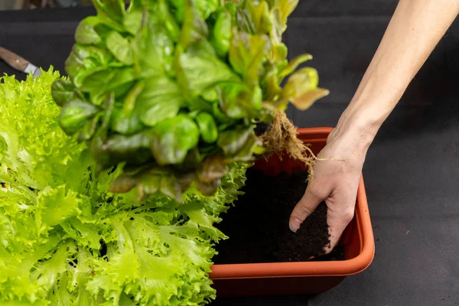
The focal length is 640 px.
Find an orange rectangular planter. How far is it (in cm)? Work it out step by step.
Position in the image: (301, 270)
Opposite edges: (259, 294), (362, 178)
Apparent span = √((362 - 259)² + (294 - 178)²) = 155 px
Actual span ≈ 20.2 cm
Distance = focal length · actual span / apparent span = 640 · 20.2 / 155 = 83.4 cm
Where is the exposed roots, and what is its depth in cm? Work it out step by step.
Position in the image: (287, 142)
Opposite edges: (269, 125), (313, 174)
Apparent span = √((313 - 269)² + (174 - 125)²) = 66 px
Actual span ≈ 7.4 cm
Distance = focal length · actual span / apparent span = 640 · 7.4 / 66 = 71.8 cm
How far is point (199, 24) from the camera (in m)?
0.577
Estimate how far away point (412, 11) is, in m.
0.795
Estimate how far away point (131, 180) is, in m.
0.627
